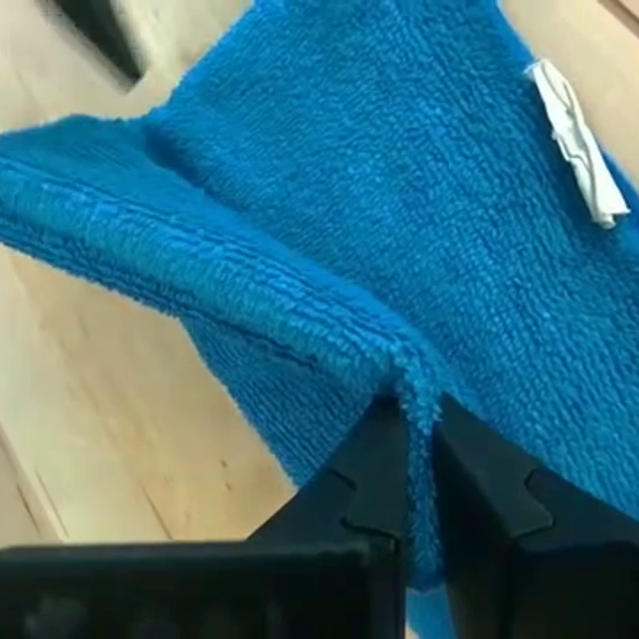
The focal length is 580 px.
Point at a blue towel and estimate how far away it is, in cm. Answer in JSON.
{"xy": [402, 362], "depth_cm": 10.0}
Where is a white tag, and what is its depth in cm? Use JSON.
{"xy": [572, 116], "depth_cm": 11.7}
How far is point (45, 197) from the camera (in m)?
0.115
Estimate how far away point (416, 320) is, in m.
0.127
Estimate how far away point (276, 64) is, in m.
0.142
